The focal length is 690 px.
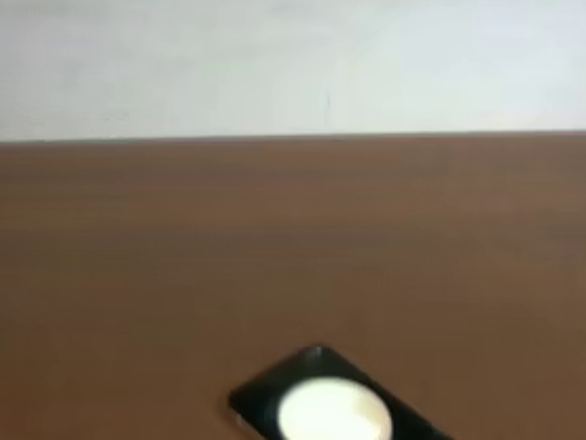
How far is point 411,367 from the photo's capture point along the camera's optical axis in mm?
386

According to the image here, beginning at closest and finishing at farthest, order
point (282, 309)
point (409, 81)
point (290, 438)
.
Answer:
point (290, 438) → point (282, 309) → point (409, 81)

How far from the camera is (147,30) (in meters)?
0.578

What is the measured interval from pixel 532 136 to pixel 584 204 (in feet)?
0.424

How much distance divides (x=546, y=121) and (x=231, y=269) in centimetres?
37.6

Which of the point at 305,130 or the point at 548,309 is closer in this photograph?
the point at 548,309

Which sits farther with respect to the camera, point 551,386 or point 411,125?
point 411,125

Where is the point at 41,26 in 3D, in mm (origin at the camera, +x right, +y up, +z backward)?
(-207, 159, -564)

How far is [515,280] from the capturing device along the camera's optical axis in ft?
1.517

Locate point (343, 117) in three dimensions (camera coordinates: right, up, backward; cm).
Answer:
(4.6, 9.4, -64.1)

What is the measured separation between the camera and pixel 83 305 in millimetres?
419

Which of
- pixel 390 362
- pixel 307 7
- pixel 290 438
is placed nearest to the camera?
pixel 290 438

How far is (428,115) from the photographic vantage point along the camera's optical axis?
652 mm

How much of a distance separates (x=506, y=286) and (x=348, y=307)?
111 millimetres

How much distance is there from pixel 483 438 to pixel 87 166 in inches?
15.39

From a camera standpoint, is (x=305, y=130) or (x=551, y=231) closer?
(x=551, y=231)

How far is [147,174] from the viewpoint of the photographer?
0.569m

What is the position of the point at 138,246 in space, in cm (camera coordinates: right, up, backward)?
(-10.8, -1.9, -47.8)

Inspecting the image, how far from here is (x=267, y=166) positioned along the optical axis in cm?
59.3

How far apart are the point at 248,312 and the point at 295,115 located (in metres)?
0.265

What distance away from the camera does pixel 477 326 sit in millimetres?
418

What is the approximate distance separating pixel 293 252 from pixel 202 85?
20.7 centimetres

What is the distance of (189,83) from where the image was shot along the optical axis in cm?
60.7
